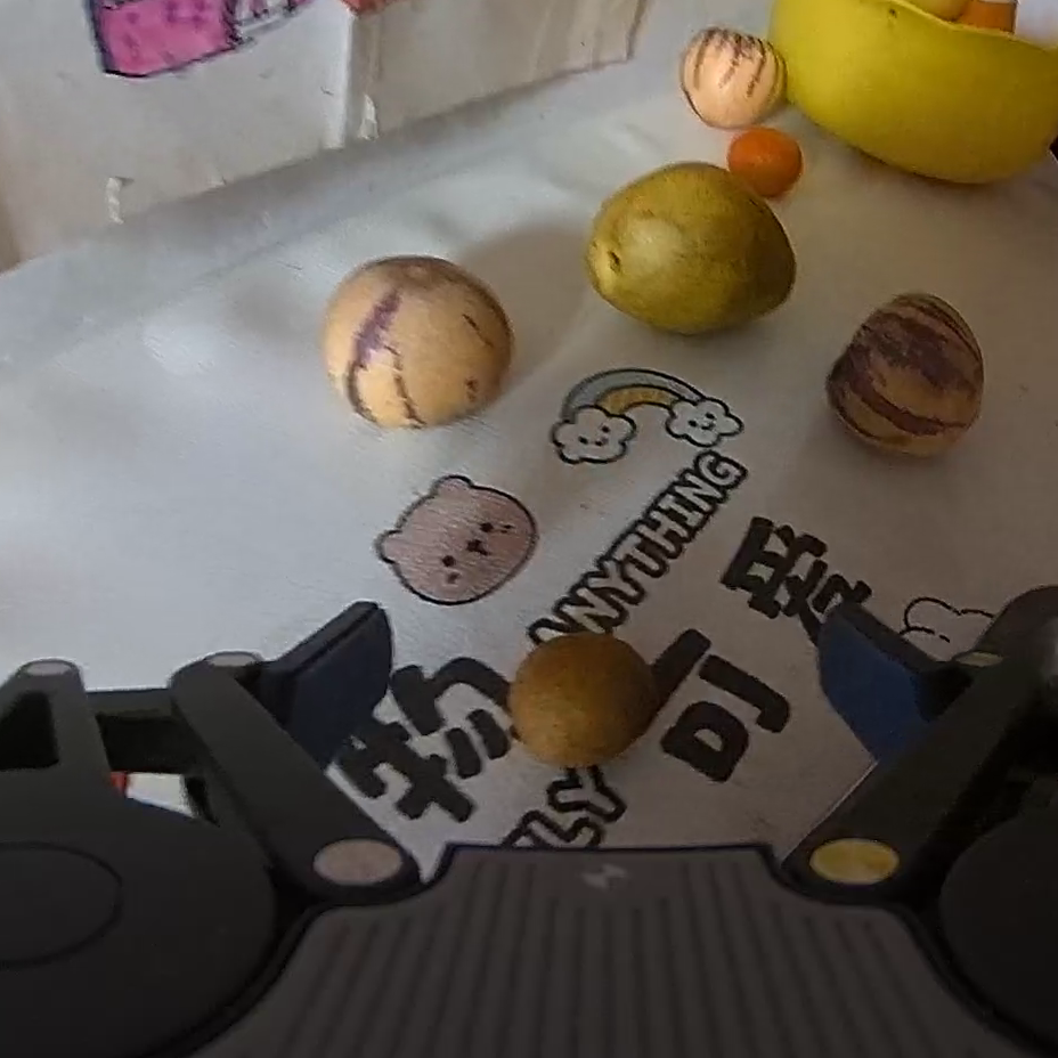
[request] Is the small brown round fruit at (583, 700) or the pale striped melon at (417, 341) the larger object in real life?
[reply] pale striped melon
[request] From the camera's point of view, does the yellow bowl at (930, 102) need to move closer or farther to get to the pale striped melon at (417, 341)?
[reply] closer
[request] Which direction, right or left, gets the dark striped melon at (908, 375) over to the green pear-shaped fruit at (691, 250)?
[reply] left
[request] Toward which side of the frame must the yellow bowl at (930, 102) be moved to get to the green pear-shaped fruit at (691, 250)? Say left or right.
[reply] left
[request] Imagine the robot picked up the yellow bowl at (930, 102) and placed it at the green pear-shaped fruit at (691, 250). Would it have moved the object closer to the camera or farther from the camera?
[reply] closer
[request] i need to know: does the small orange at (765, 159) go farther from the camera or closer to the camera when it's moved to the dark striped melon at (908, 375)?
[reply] closer
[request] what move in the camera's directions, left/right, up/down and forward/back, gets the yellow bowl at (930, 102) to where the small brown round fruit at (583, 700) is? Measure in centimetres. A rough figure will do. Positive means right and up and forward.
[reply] -16, -20, -21
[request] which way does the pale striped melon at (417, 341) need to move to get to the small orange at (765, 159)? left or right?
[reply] right
